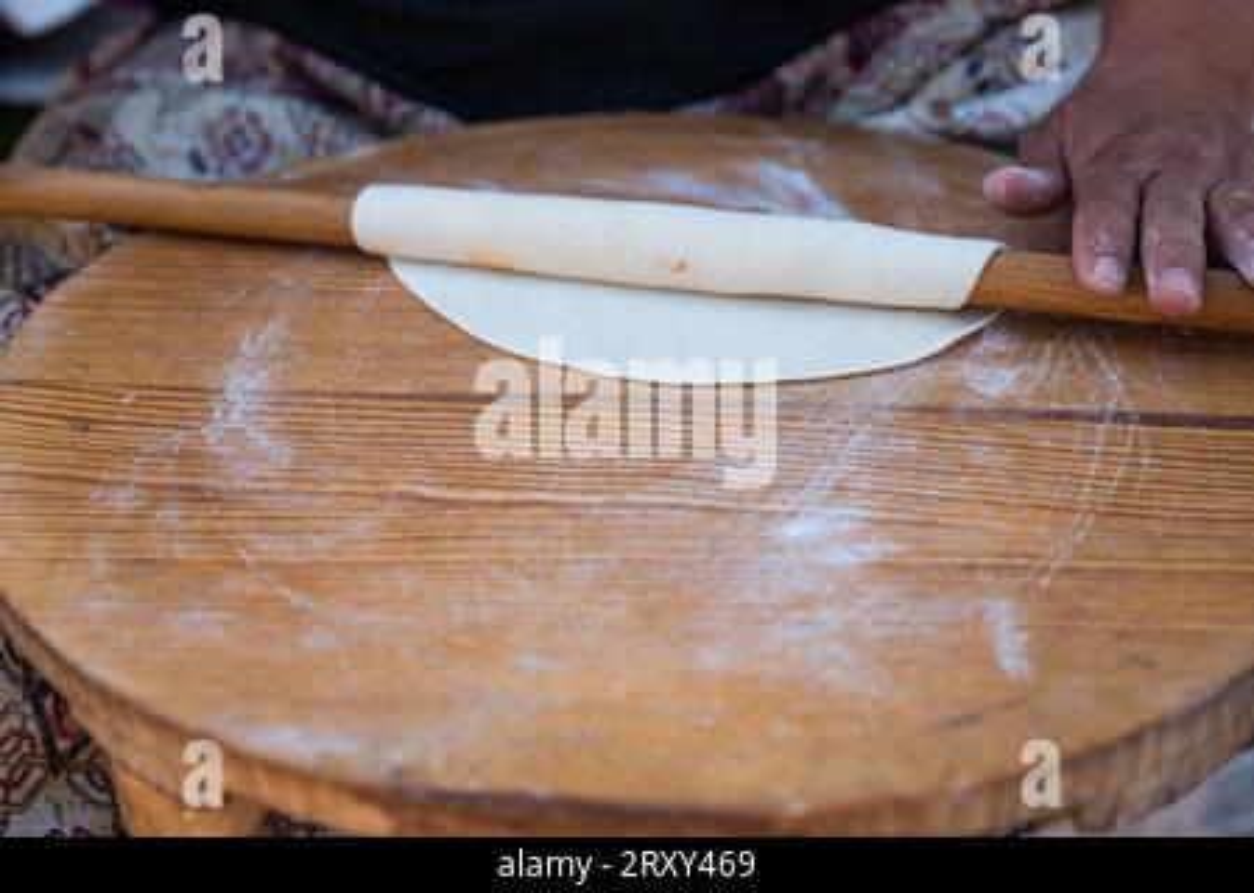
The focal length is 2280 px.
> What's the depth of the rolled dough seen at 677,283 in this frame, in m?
About 0.813 meters from the camera.
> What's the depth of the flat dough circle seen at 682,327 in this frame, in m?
About 0.799 meters from the camera.
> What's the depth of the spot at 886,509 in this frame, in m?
About 0.707 meters from the camera.
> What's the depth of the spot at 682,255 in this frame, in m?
About 0.808 meters from the camera.
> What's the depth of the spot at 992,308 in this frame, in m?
About 0.801 meters from the camera.
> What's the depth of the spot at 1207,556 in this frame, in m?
About 0.690 meters from the camera.
